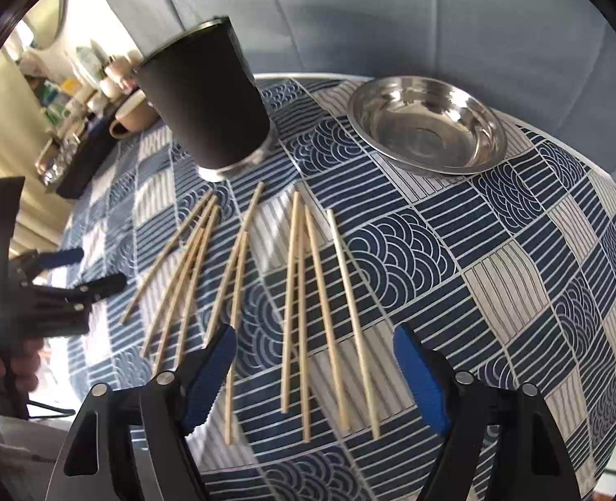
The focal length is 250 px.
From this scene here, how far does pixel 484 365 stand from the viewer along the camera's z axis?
0.482 ft

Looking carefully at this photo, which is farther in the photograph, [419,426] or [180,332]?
[180,332]

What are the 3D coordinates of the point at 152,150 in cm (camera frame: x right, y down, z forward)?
(-26.7, -17.4, 35.0)

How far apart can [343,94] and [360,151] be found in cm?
11.6

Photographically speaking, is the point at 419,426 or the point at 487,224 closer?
the point at 419,426

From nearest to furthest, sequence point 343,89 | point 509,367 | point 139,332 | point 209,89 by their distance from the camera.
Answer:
point 509,367
point 209,89
point 139,332
point 343,89

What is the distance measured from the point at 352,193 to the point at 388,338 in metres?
0.132

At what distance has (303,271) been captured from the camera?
20.7 centimetres

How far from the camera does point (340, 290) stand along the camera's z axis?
7.75 inches

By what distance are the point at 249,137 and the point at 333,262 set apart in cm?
16.7

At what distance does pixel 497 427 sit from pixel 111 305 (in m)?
0.426

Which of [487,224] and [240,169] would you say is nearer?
[487,224]

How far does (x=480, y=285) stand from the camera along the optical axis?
17.2cm

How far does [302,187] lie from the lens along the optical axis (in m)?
0.244

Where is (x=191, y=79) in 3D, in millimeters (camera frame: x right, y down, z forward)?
(-104, -153, 170)

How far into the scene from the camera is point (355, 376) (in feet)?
0.552

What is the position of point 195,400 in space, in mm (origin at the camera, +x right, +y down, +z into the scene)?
(-38, 49, 67)

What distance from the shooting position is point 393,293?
7.39 inches

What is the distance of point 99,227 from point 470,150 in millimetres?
525

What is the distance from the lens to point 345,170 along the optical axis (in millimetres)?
244

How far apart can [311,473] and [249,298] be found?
0.159m

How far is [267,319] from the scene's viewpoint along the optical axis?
0.654ft

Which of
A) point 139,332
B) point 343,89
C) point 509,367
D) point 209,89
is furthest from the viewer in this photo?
point 343,89
